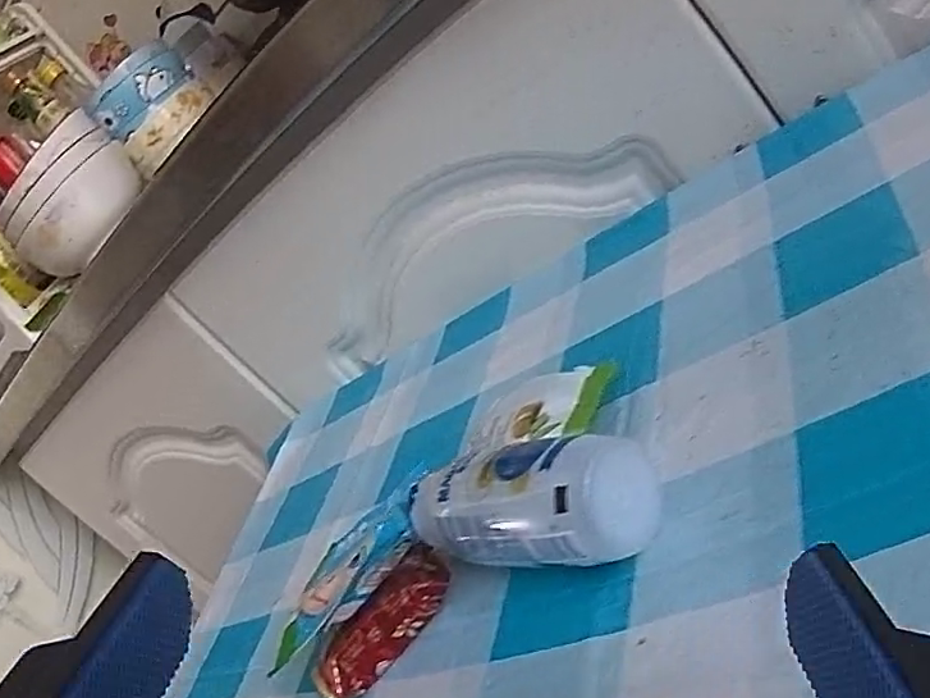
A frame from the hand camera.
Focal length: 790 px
**Question:** Seen from the camera, in which direction would pushing the white bottle @ x=557, y=498 sideways first bring it nearer to the red wrapper @ x=408, y=596: left or right?
**Answer:** Left

**Question:** If this photo were printed on thin paper and held up to a light, would the red wrapper @ x=408, y=596 look to the left or right of the white bottle @ x=557, y=498 when seen from the front?
**Answer:** Left

